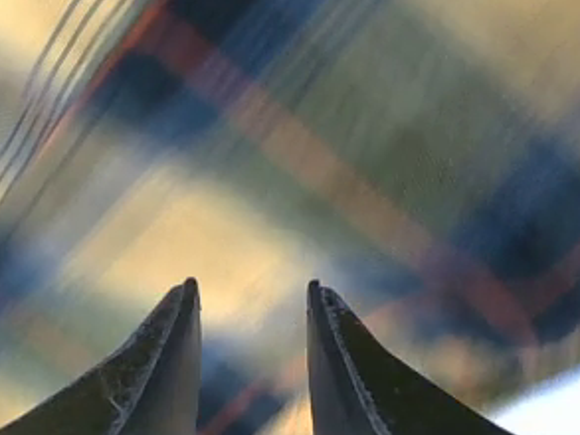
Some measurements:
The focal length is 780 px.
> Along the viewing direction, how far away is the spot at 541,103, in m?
About 0.180m
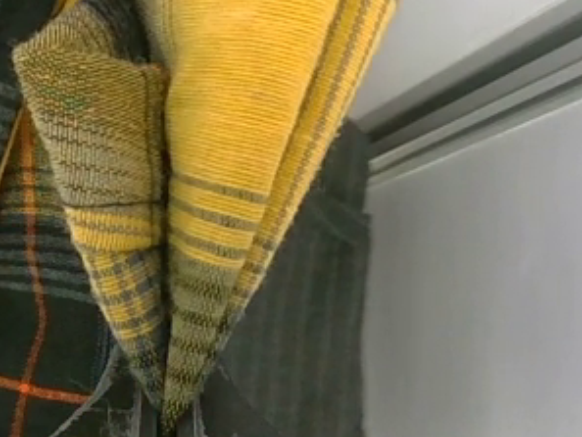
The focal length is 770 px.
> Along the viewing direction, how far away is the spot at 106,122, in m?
About 0.104m
